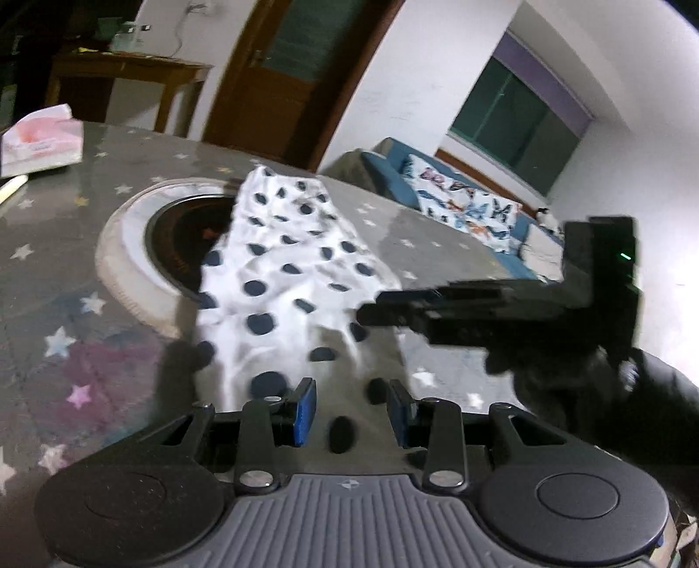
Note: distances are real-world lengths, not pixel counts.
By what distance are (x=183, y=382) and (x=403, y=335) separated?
0.213 m

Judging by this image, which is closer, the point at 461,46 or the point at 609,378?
the point at 609,378

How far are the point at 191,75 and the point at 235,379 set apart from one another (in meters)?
1.764

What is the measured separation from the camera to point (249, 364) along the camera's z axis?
17.7 centimetres

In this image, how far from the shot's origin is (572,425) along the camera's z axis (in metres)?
0.198

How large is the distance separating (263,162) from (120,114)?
6.736 ft

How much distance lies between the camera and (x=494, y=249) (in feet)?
7.902

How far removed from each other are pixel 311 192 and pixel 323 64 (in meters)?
2.123

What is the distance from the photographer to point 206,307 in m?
0.212

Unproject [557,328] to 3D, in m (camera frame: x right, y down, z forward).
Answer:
(0.120, 0.012, 0.162)

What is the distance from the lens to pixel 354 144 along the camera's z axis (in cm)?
213.8

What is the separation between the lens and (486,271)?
25.09 inches

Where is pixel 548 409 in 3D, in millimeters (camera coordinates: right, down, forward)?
(145, 76, 201)

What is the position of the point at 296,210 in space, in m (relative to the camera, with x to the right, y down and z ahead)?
(-0.076, -0.134, 0.433)

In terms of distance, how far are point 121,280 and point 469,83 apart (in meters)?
2.601

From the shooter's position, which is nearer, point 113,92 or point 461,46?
point 113,92

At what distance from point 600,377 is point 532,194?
12.246 feet

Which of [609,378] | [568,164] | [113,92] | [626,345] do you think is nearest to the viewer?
[626,345]

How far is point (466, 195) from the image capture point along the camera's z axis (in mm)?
2283

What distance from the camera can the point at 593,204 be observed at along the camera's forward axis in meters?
2.748

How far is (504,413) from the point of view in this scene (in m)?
0.087

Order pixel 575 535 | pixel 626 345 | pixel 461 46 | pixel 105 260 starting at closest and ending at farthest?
pixel 575 535
pixel 626 345
pixel 105 260
pixel 461 46

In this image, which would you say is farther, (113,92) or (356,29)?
(356,29)
